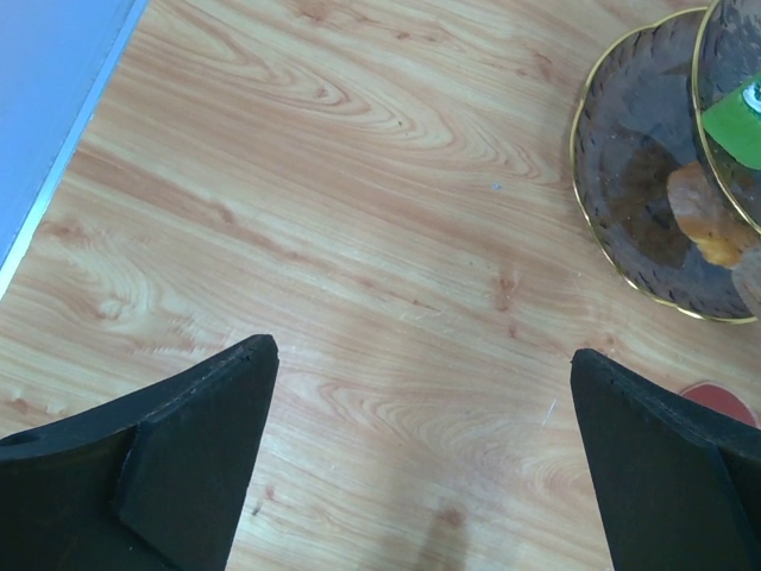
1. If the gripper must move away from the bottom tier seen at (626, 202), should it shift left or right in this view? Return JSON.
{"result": "left"}
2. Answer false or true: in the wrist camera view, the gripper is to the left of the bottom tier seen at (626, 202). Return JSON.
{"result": "true"}
